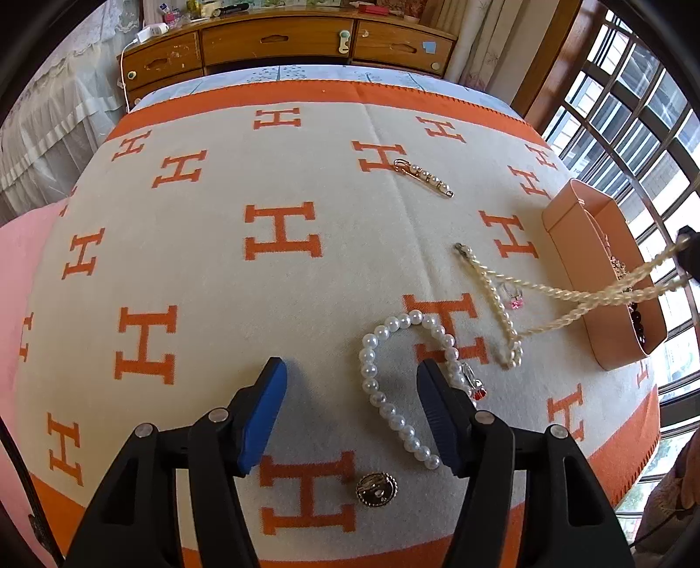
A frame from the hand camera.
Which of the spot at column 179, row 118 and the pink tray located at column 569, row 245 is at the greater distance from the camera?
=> The spot at column 179, row 118
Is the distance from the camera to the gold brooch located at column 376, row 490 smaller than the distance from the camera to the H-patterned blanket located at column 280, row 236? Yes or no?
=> Yes
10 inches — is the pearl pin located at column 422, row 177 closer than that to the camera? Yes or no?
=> Yes
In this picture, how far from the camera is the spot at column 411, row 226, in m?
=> About 0.171 metres
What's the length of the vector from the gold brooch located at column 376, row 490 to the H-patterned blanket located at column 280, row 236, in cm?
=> About 14.8 centimetres
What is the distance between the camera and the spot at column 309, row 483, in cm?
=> About 10.3 centimetres
